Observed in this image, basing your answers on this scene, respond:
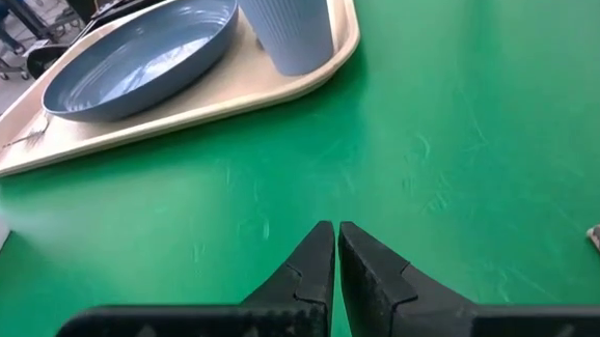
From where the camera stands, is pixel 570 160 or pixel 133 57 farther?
pixel 133 57

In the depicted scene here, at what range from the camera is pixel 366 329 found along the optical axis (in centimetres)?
7.2

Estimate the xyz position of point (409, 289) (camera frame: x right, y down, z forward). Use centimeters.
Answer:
(2.1, 2.3, 6.2)

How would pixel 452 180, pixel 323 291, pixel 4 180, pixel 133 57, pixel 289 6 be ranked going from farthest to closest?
1. pixel 133 57
2. pixel 4 180
3. pixel 289 6
4. pixel 452 180
5. pixel 323 291

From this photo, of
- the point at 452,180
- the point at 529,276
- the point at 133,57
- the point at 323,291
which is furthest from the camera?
the point at 133,57

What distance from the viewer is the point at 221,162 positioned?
0.846 ft

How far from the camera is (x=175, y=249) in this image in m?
0.218

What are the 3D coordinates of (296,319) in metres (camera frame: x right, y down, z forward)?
(0.000, 0.016, 0.035)

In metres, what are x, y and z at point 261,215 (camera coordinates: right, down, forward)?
(-0.024, 0.030, 0.212)

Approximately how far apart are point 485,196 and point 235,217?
0.146 metres

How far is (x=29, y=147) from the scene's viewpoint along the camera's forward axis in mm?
405

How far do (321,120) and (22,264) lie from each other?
25.5 cm

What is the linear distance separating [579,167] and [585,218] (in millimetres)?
29

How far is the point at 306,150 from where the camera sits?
23.5cm

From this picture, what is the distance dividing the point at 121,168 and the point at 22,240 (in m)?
0.097

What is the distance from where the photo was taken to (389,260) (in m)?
0.075

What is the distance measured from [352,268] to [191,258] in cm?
15.3

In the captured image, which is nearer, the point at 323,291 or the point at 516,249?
the point at 323,291

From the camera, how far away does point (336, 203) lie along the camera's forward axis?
198mm

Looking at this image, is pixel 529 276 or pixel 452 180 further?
pixel 452 180

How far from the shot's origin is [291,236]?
19.4cm

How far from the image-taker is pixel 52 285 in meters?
0.232

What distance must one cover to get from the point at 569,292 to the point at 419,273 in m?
0.109
